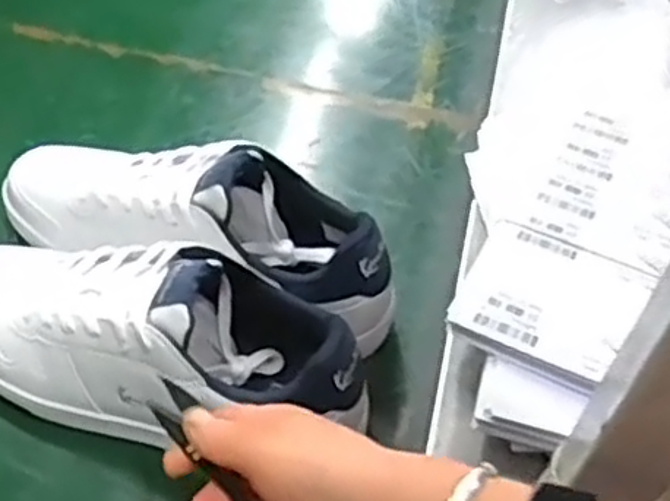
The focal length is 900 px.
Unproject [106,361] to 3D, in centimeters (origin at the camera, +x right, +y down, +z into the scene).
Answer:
(-13.9, 6.8, 53.3)

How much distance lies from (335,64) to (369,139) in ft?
0.30

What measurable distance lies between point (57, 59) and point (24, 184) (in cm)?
20.3

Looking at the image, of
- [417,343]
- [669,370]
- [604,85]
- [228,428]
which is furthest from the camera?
[604,85]

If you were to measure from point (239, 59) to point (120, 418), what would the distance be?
0.39 metres

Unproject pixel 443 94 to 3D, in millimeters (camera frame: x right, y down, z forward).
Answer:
(93, -137, 798)

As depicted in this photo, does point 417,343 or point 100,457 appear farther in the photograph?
point 417,343

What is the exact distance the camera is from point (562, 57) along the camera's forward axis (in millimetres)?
773

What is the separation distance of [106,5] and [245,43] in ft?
0.50

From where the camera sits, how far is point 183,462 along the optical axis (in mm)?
445

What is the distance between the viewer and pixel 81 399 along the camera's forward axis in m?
0.56

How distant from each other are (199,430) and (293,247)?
0.21 meters

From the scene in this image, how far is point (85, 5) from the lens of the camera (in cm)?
86.1

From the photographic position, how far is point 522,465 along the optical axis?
0.56 metres

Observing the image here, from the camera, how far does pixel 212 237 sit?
55.9 cm

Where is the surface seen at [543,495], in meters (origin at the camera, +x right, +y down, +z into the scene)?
(0.081, 0.097, 0.371)

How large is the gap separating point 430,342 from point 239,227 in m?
0.15

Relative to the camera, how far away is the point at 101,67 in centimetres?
80.2

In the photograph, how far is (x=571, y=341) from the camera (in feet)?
1.87

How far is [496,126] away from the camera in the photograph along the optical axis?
2.374ft

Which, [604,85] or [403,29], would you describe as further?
[403,29]

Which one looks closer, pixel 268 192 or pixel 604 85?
pixel 268 192

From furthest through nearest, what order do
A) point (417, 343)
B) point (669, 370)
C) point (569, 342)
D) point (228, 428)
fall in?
point (417, 343) → point (569, 342) → point (228, 428) → point (669, 370)
